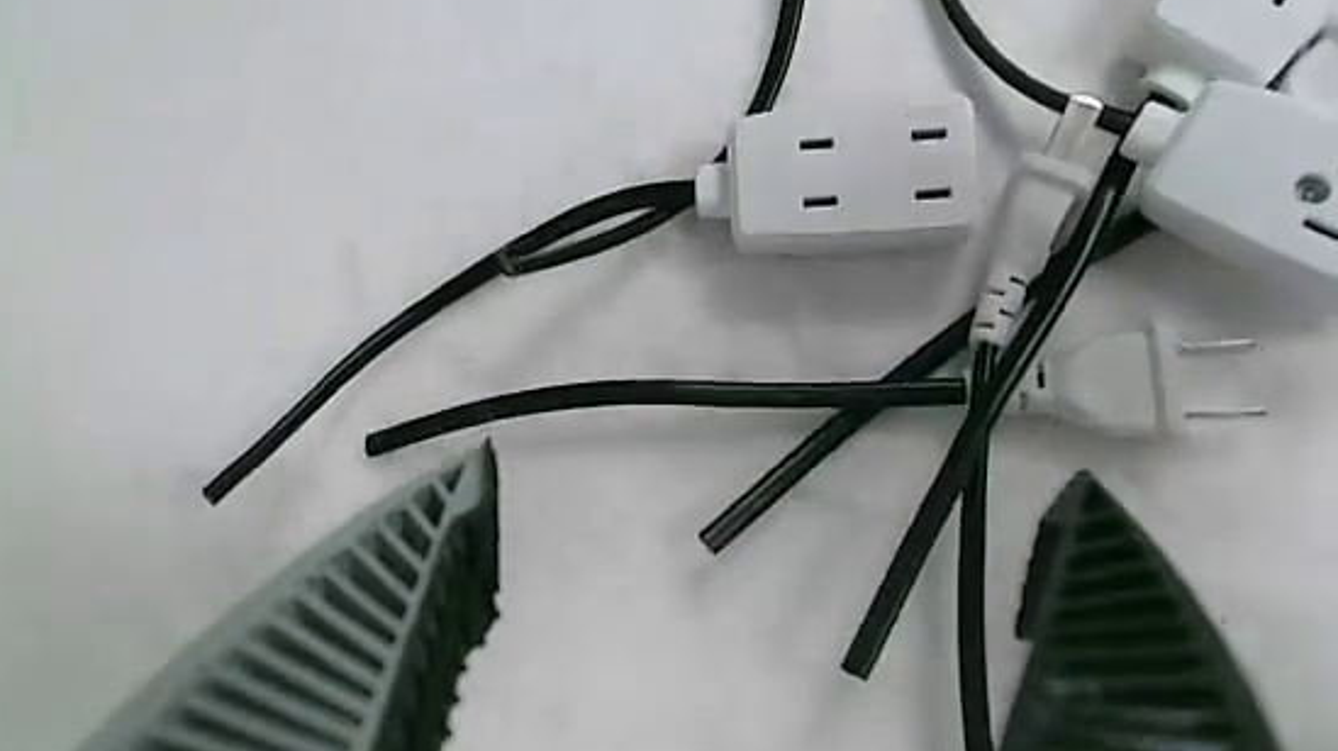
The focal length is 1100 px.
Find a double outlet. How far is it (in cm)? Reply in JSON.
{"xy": [851, 176], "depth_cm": 20.7}
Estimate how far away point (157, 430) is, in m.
0.24
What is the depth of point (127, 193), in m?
0.26
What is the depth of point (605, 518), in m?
0.22
